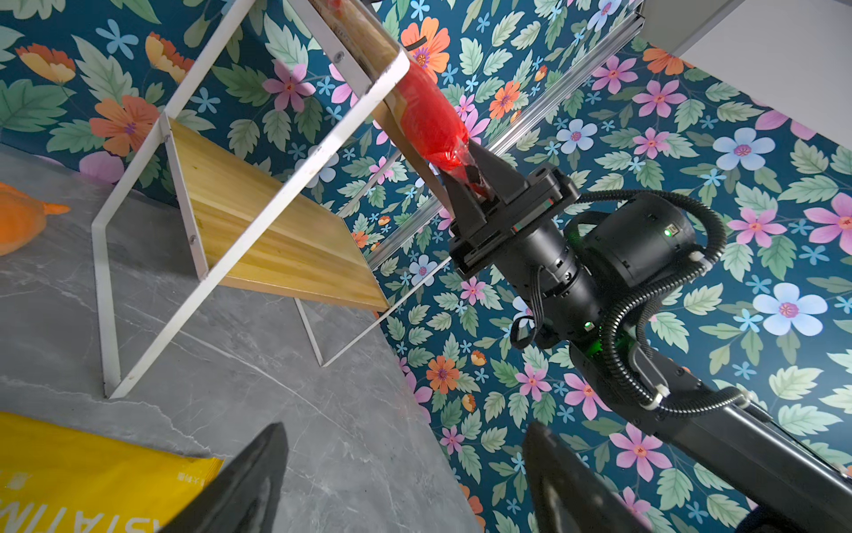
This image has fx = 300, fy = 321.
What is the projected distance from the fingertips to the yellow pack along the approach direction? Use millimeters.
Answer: 63
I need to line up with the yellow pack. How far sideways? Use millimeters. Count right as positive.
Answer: -225
